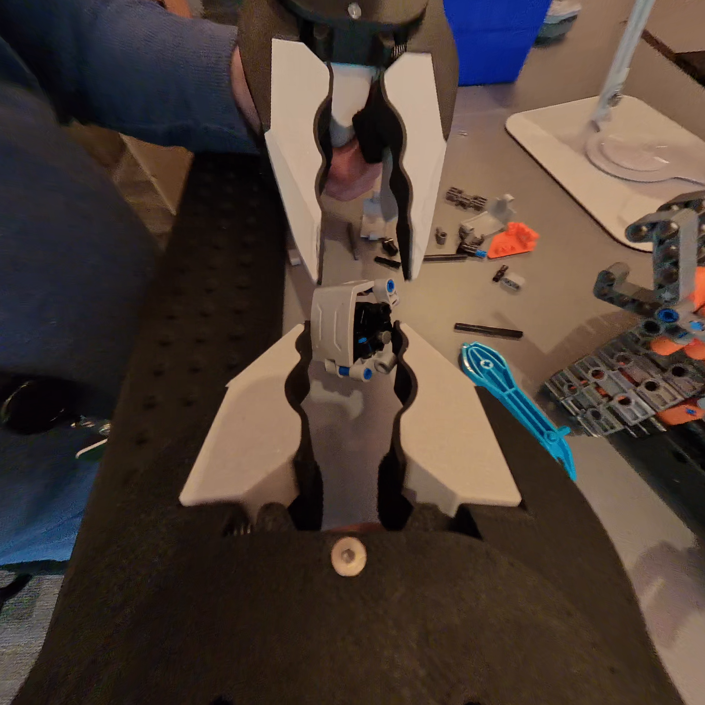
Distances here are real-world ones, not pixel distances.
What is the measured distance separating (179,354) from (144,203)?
2266 mm

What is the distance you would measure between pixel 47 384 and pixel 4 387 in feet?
0.05

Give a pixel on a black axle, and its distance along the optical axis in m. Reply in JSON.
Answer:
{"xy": [488, 330], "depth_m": 0.212}

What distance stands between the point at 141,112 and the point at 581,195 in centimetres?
39.5

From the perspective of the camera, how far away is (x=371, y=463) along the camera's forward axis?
178 millimetres

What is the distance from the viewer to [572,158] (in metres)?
0.30

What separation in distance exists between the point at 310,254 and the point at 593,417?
0.551 ft

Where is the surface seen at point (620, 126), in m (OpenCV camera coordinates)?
(0.289, -0.243, 0.319)

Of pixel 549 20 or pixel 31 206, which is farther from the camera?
pixel 549 20

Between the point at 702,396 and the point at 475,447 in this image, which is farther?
the point at 702,396

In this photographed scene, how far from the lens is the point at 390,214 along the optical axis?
0.18 m

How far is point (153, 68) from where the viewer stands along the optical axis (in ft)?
0.74

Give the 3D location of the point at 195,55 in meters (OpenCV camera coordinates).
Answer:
(-0.116, -0.219, 0.219)

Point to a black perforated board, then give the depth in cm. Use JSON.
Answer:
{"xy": [213, 305], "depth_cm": 21.1}

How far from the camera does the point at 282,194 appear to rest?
12.8 cm

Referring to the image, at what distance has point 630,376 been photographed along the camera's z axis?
0.15m

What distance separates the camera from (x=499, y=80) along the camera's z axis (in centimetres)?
37.8

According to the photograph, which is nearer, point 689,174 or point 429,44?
point 429,44

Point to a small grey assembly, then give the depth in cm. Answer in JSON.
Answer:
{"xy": [332, 328], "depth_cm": 12.6}

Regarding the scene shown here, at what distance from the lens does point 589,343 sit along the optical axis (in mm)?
210
